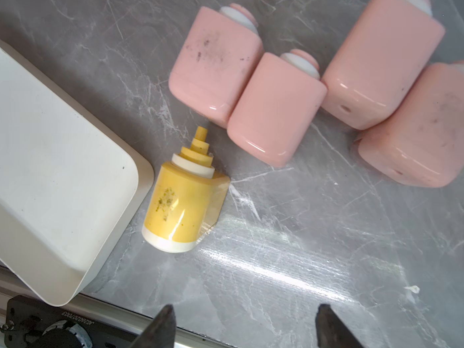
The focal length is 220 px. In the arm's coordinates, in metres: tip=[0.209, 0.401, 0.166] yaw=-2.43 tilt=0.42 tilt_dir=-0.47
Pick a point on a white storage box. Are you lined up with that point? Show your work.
White storage box: pixel (41, 182)
Where the gripper would land: (270, 228)
Error right in the picture ≈ -0.283 m
Error up in the picture ≈ 0.044 m
Picture right, in the arm's axes = (cos(yaw), sin(yaw)) = (cos(-2.43), sin(-2.43)) = (-0.757, -0.653)
Picture up, in the arm's axes = (-sin(yaw), cos(yaw)) = (0.653, -0.757)
Move = error right × picture right + error up × picture up = -0.283 × (-0.757, -0.653) + 0.044 × (0.653, -0.757) = (0.243, 0.151) m
New position = tip + move = (0.209, 0.401) + (0.243, 0.151) = (0.452, 0.552) m
Length of the move = √(0.243² + 0.151²) = 0.286 m
Lined up (within 0.02 m)? 0.286 ≥ 0.02, so no
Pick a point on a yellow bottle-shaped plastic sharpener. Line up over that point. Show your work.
Yellow bottle-shaped plastic sharpener: pixel (190, 188)
Where the gripper would land: (270, 228)
Error right in the picture ≈ -0.054 m
Error up in the picture ≈ 0.046 m
Picture right, in the arm's axes = (cos(yaw), sin(yaw)) = (cos(-2.43), sin(-2.43)) = (-0.757, -0.653)
Picture up, in the arm's axes = (-sin(yaw), cos(yaw)) = (0.653, -0.757)
Move = error right × picture right + error up × picture up = -0.054 × (-0.757, -0.653) + 0.046 × (0.653, -0.757) = (0.071, 0.000) m
New position = tip + move = (0.209, 0.401) + (0.071, 0.000) = (0.280, 0.401) m
Length of the move = √(0.071² + 0.000²) = 0.071 m
Already lined up (within 0.02 m)? 0.071 ≥ 0.02, so no
